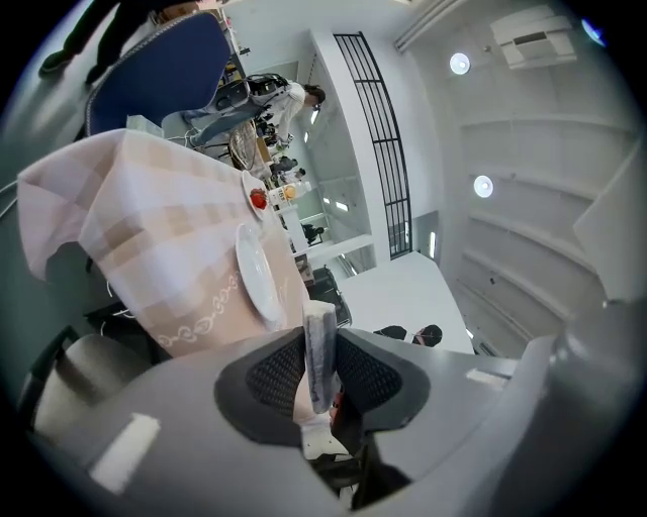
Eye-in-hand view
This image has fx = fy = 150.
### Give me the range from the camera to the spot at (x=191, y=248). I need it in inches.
4.9 inches

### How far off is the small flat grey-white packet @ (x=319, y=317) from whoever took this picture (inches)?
3.7 inches

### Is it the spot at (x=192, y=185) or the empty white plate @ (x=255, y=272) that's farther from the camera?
the empty white plate @ (x=255, y=272)

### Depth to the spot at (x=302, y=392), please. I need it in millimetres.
236 millimetres

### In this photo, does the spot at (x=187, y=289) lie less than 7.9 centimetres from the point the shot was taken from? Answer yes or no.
no

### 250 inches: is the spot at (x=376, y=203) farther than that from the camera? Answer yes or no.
no

